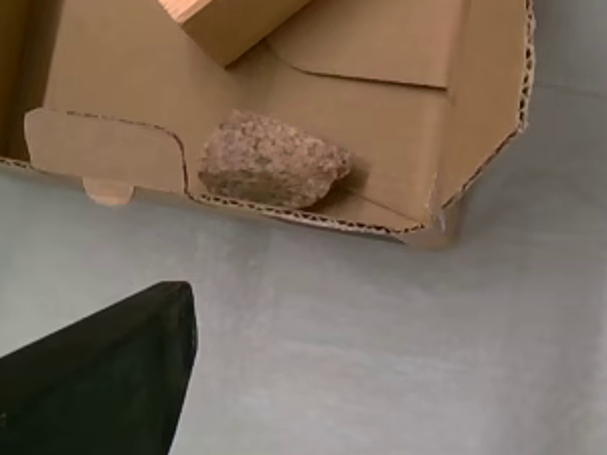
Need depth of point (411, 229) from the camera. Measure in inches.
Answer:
approximately 10.7 inches
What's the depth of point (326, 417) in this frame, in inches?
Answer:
approximately 14.5 inches
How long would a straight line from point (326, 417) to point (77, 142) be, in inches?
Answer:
approximately 6.6 inches
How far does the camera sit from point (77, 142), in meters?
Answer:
approximately 0.285 meters
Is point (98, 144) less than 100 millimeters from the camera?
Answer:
no
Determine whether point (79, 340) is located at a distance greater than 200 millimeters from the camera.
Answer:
no
